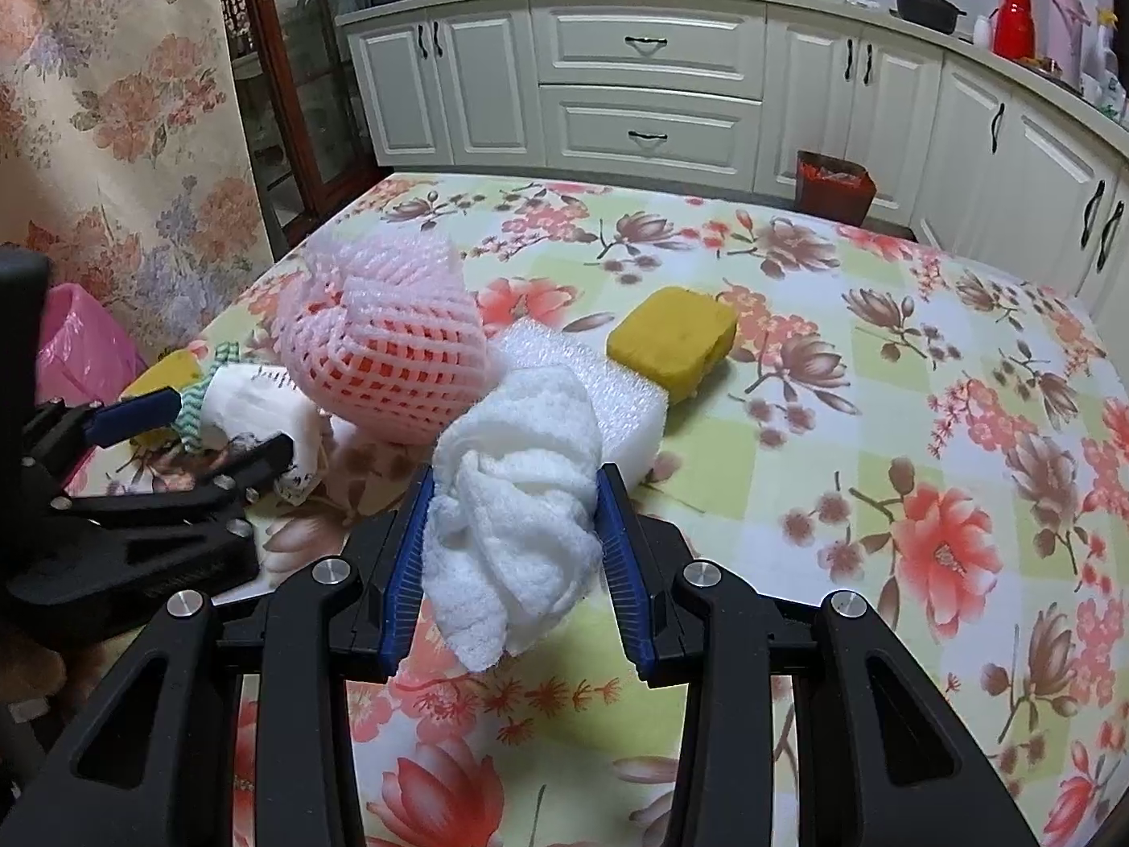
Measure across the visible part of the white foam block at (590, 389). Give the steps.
Physical size ≈ 8.5 cm
Edges: (516, 322), (657, 450)
Size in pixels = sqrt((657 - 516)^2 + (450 - 322)^2) = 190 px
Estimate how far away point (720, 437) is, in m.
0.229
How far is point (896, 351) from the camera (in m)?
0.251
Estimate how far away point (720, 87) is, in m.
1.262
